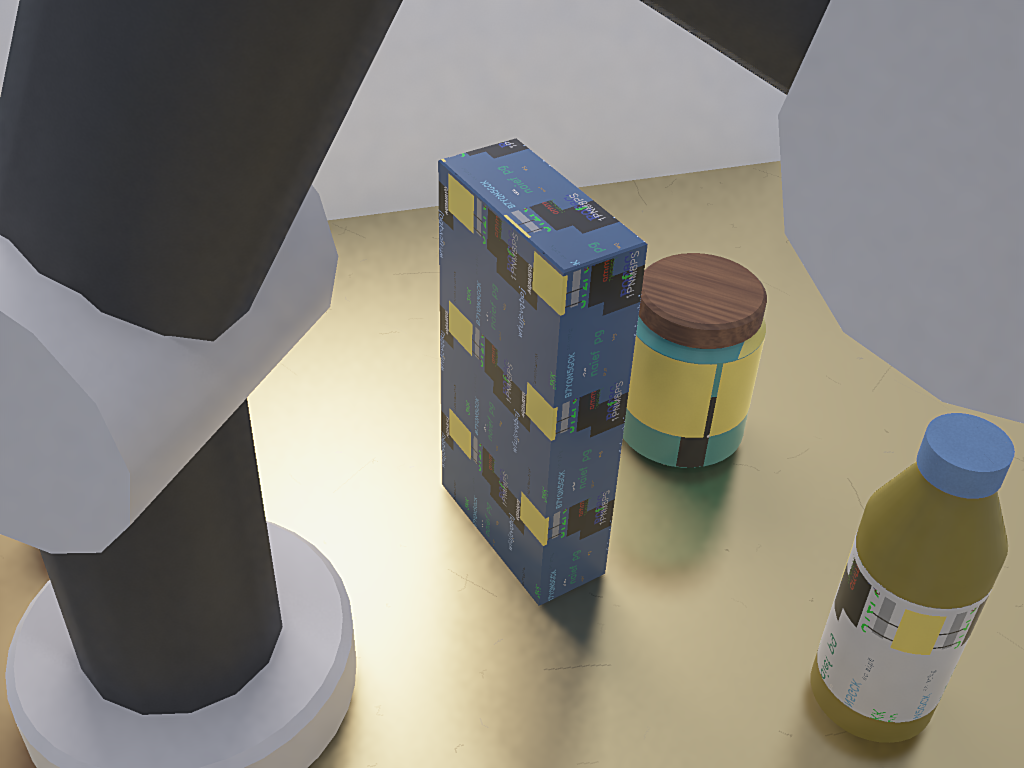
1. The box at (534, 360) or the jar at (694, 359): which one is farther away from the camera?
the jar
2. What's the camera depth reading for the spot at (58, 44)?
255 millimeters
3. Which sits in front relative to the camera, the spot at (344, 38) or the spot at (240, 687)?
the spot at (344, 38)
